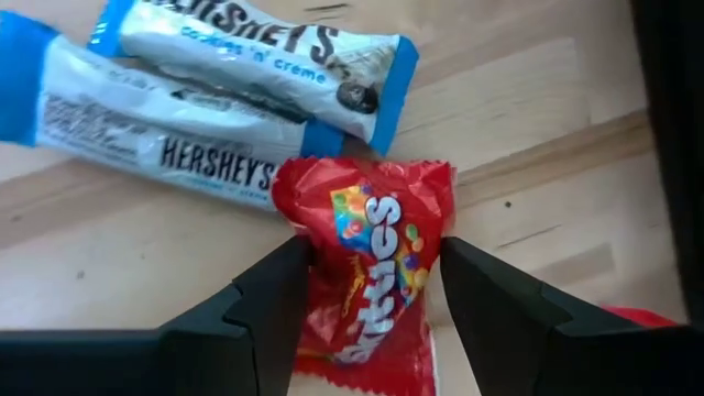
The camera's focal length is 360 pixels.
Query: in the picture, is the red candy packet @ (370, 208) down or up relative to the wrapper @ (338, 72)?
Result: Down.
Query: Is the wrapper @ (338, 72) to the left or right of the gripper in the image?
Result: Left.
